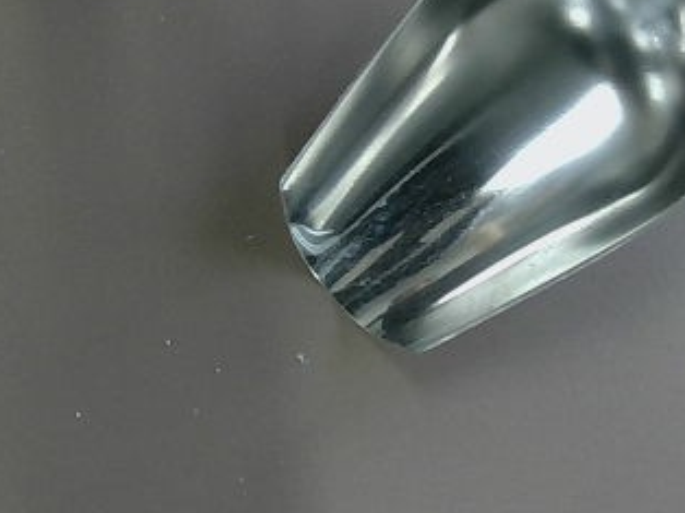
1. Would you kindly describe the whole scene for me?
A shiny, silvery metal piece with raised sides reaches in from the upper right over a plain grey surface. Bright reflections run along the metal, and a few tiny pale specks are scattered on the surface.
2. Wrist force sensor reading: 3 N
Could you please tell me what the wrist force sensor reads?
The wrist force sensor reads 3 N.
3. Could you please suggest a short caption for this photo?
Shiny metal piece above a grey surface
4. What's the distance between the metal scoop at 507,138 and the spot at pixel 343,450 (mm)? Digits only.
114
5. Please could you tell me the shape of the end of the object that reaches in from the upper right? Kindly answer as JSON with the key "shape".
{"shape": "tapered with a curved edge"}
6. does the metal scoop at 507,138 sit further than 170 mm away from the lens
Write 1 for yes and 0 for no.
1
